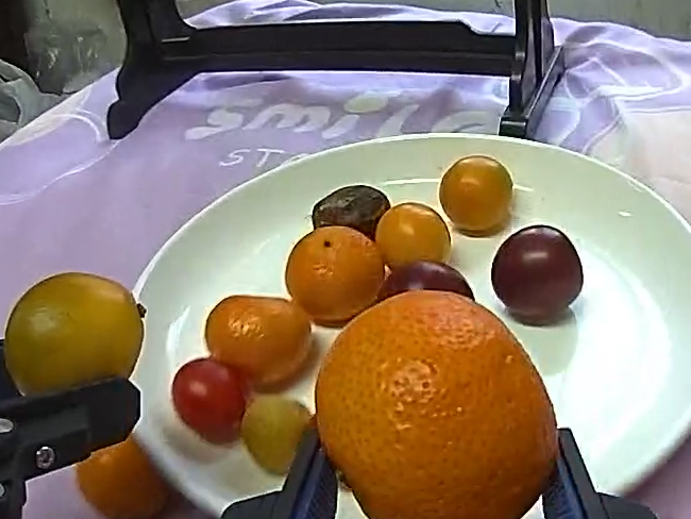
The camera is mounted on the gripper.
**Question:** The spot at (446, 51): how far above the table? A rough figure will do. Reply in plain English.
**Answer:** Its height is 3 cm.

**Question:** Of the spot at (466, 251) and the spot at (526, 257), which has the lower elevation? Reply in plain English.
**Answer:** The spot at (466, 251) is lower.

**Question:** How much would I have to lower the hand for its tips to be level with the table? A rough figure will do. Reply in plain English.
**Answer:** The tips are 9 cm up.

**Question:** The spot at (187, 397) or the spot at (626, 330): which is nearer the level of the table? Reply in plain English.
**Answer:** The spot at (626, 330) is lower.

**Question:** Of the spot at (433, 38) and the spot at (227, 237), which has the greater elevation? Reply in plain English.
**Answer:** The spot at (433, 38) is higher.

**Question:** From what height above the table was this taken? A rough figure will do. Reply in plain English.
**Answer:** The camera is at 20 cm.

